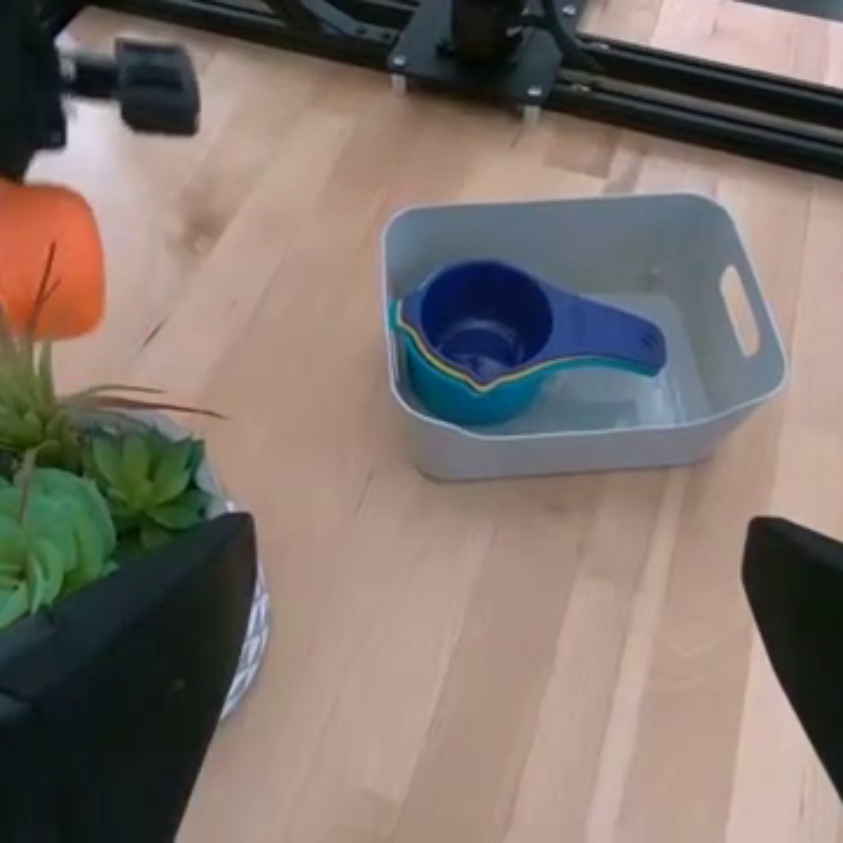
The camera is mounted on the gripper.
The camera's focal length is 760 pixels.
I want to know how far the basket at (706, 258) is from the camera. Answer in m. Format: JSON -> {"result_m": 0.451}
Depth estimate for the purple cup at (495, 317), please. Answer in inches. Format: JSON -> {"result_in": 17.4}
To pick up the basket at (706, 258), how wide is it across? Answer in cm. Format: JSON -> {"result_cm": 20.4}
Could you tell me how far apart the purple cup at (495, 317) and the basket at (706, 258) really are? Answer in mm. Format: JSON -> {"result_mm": 132}
